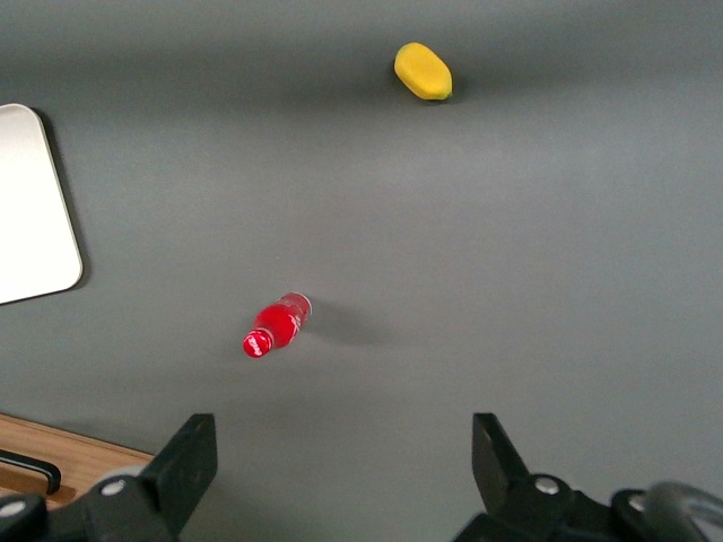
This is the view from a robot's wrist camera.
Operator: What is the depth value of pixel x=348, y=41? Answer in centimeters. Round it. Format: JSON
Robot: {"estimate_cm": 57}
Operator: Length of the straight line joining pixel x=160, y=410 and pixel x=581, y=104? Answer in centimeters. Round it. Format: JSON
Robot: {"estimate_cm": 72}
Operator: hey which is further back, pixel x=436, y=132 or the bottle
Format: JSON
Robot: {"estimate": "pixel x=436, y=132"}
